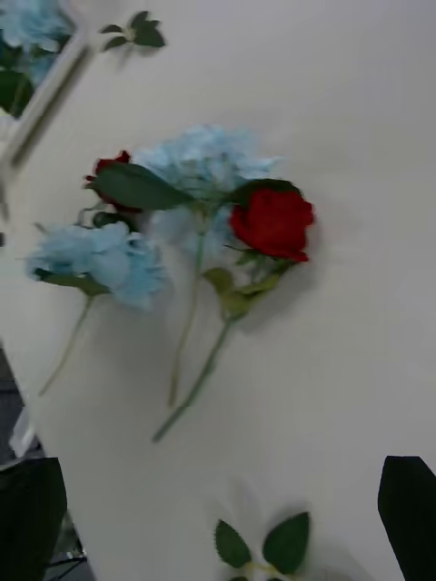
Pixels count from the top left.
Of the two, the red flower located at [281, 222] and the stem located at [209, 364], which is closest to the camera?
red flower
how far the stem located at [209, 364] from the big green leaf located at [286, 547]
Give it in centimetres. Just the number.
18.1
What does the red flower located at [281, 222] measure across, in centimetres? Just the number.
7.7
